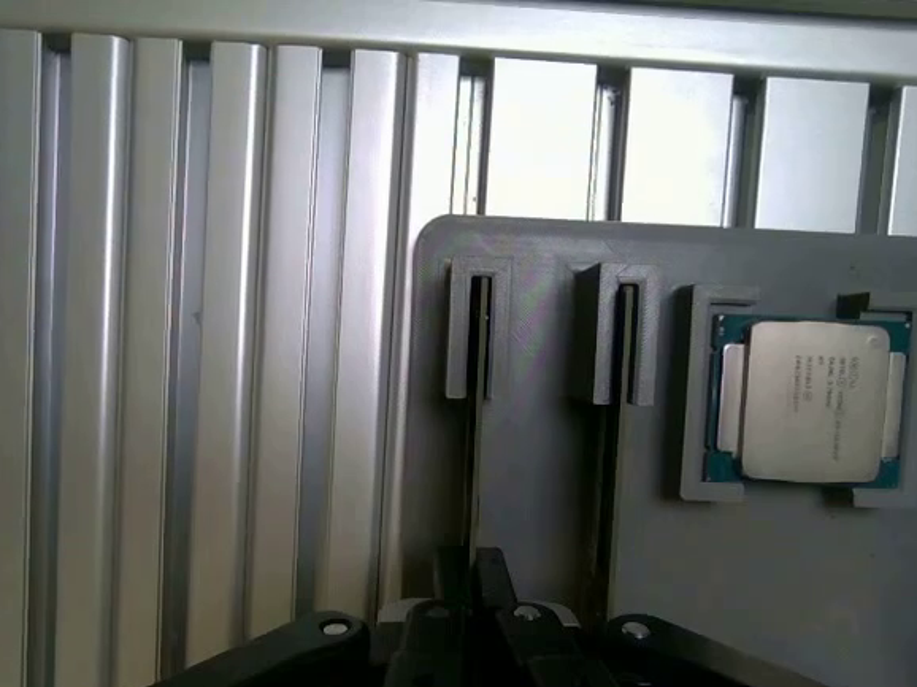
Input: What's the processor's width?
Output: 5.1 centimeters
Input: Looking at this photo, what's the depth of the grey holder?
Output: 17.7 centimeters
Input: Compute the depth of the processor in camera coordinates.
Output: 16.2 centimeters
